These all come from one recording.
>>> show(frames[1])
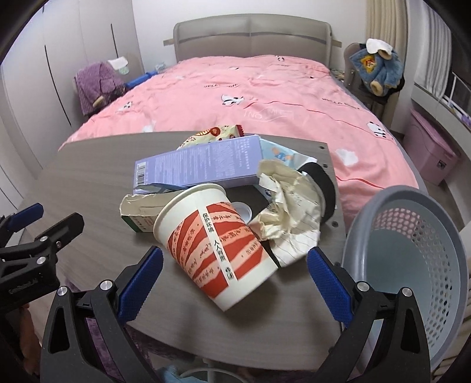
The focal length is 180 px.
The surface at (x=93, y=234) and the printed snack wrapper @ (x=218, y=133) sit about twenty-two centimetres from each other.
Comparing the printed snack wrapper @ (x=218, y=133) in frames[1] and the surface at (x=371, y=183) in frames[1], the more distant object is the surface at (x=371, y=183) in frames[1].
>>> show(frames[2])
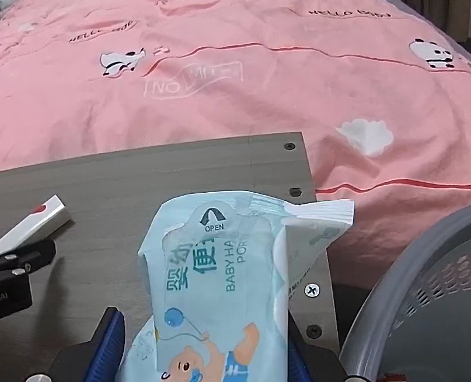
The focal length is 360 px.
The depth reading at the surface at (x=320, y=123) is forty centimetres.
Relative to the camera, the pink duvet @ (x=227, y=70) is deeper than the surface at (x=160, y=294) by thirty-six centimetres.
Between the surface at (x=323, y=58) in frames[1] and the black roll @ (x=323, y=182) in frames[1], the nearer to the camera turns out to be the black roll @ (x=323, y=182) in frames[1].
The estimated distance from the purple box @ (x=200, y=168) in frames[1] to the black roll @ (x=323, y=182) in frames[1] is twelve centimetres.
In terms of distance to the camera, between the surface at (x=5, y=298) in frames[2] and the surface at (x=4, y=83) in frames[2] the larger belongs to the surface at (x=4, y=83) in frames[2].
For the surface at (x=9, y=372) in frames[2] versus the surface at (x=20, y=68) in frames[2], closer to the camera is the surface at (x=9, y=372) in frames[2].
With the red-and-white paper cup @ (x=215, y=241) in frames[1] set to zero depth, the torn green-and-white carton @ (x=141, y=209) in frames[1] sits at five centimetres.
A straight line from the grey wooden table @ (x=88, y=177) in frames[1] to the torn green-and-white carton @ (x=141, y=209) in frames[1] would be twenty-two centimetres long.
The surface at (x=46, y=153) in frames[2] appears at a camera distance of forty-one centimetres.
